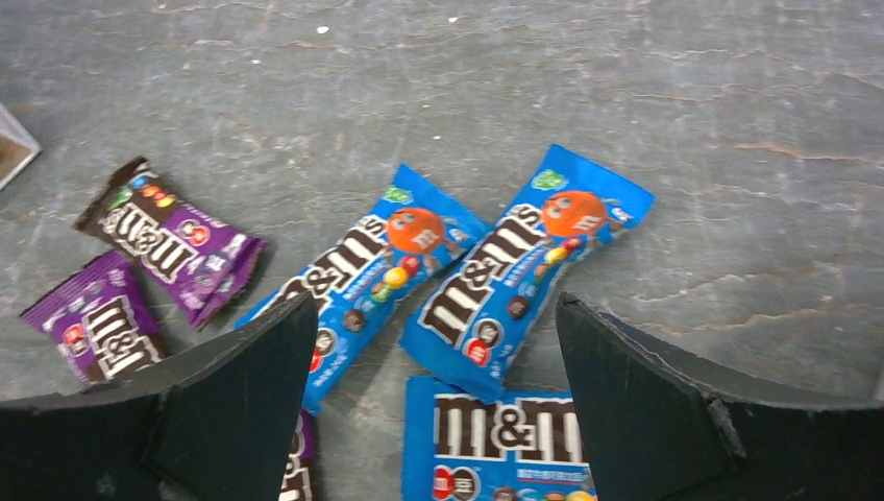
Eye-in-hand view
(1) Which side of centre, right or left, is the only one the glossy purple-brown candy packet at [194, 253] is absent from?
Solution: right
(2) If you packed items into a bag while scanning the picture left to right, would the blue packet at [579, 204] go in after the glossy purple-brown candy packet at [194, 253]?
Solution: yes
(3) Is the dark purple candy bag at [90, 313] most distant from the right or left edge of the photo?
Solution: right
